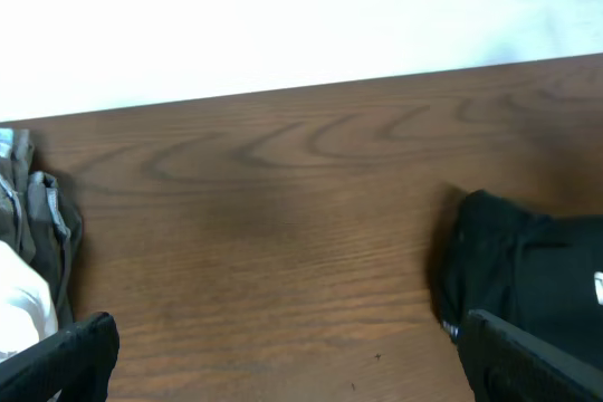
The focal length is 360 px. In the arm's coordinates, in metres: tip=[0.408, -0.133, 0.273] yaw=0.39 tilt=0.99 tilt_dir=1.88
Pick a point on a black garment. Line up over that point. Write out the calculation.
Black garment: at (526, 257)
Where the gripper would land: (247, 388)
Gap right in the image ≈ 0.270 m
Gap up in the image ≈ 0.117 m
Image right, in the arm's axes = (cos(yaw), sin(yaw)) = (cos(0.39), sin(0.39)) = (0.925, 0.380)
Image up, in the arm's axes = (-sin(yaw), cos(yaw)) = (-0.380, 0.925)
Move = gap right × image right + gap up × image up = 0.270 × (0.925, 0.380) + 0.117 × (-0.380, 0.925) = (0.205, 0.211) m
Goal = tip + move = (0.408, -0.133) + (0.205, 0.211) = (0.613, 0.078) m
Distance to move = √(0.205² + 0.211²) = 0.294 m
Lined up before the move (within 0.02 m)? 0.294 ≥ 0.02, so no
